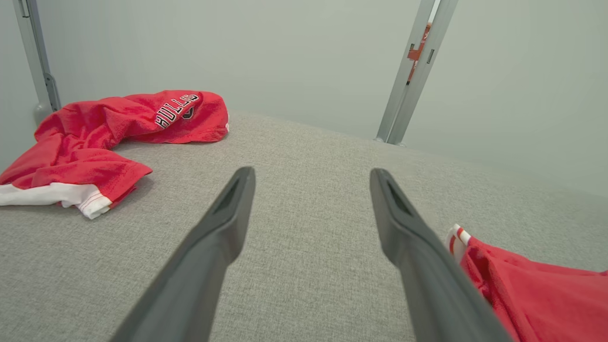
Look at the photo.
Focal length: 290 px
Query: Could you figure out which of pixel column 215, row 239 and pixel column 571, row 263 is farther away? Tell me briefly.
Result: Pixel column 571, row 263 is further.
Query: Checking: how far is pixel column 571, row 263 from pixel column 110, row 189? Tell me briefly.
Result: About 46.8 cm apart.
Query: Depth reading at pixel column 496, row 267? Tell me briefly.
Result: Its depth is about 21.0 cm.
